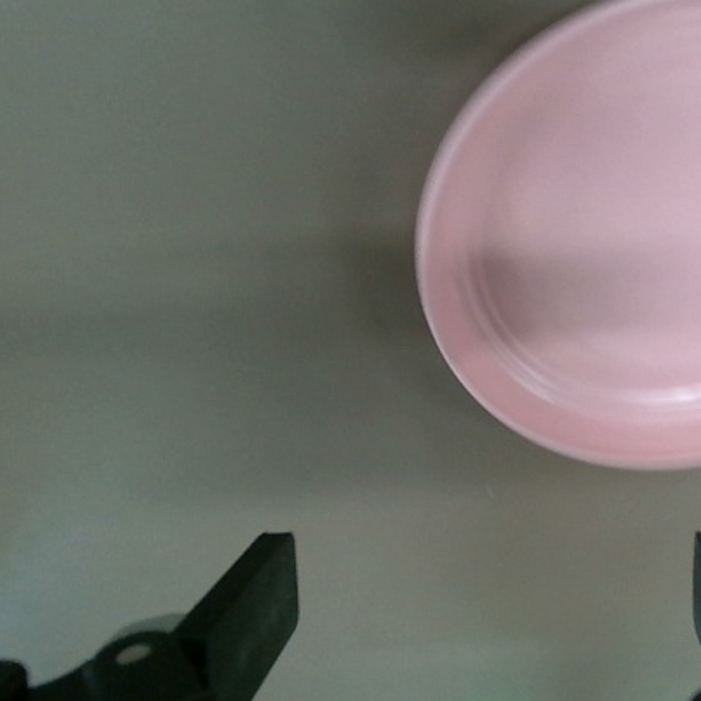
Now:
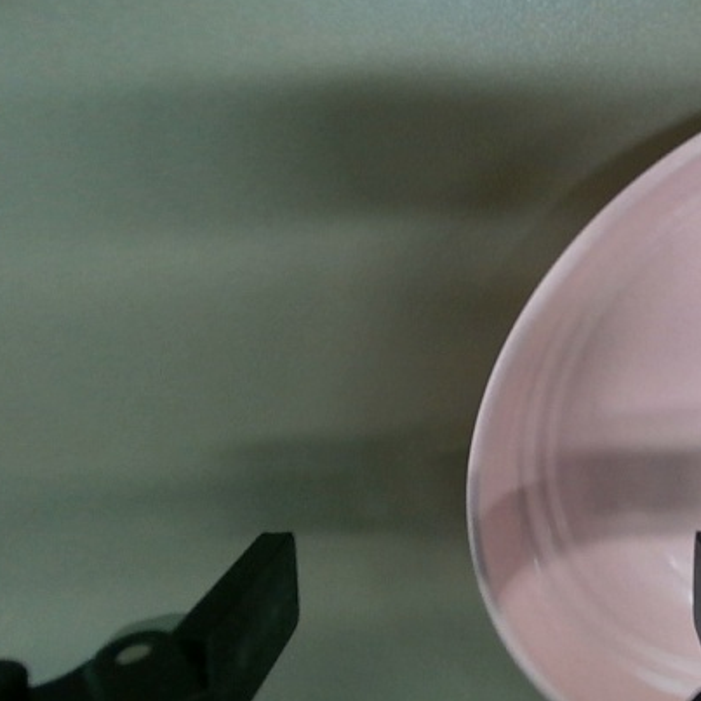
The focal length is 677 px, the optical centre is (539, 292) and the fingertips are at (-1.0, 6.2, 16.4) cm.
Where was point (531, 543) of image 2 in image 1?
[476, 325]
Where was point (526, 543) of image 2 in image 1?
[471, 324]
